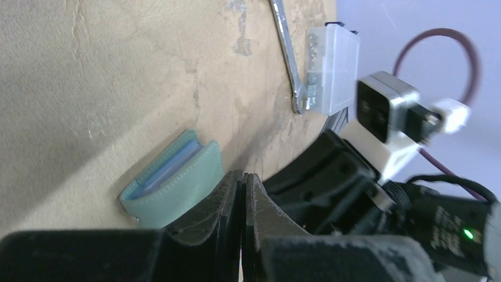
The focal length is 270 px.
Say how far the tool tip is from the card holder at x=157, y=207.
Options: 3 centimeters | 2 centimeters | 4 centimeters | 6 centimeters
6 centimeters
